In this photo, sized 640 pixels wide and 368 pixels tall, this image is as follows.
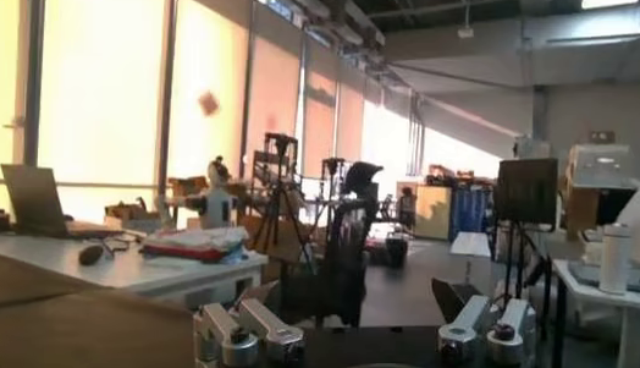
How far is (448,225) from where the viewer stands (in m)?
6.714

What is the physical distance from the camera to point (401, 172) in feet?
23.572

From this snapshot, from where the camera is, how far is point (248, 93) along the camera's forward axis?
543.9cm

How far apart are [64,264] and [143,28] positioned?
12.105 ft

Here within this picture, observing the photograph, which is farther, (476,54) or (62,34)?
(476,54)

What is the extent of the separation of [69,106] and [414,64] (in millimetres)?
5327

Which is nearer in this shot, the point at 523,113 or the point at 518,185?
the point at 518,185

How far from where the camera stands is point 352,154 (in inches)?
297.95

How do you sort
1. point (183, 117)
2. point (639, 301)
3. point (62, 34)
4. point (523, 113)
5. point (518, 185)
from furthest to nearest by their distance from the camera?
1. point (523, 113)
2. point (183, 117)
3. point (62, 34)
4. point (518, 185)
5. point (639, 301)

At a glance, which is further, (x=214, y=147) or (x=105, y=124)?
(x=214, y=147)

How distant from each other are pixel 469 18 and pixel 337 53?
221.1 cm

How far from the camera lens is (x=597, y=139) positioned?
659.4 centimetres

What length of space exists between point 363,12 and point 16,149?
501.1cm

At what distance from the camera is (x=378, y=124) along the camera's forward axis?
24.406ft

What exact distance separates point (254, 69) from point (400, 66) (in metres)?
2.910

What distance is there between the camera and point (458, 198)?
22.314ft

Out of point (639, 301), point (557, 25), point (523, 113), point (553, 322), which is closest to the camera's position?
point (639, 301)

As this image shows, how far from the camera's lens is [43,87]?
3507mm

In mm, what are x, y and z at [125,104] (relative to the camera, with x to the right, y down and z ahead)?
(-1933, -787, 4112)

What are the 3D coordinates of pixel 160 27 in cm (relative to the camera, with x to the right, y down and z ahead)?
(-166.5, -163.6, 433.2)

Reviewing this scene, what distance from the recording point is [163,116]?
443.7 cm

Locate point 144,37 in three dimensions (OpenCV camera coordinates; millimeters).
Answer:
(-1775, -1487, 4204)

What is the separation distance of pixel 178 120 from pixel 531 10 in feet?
16.846
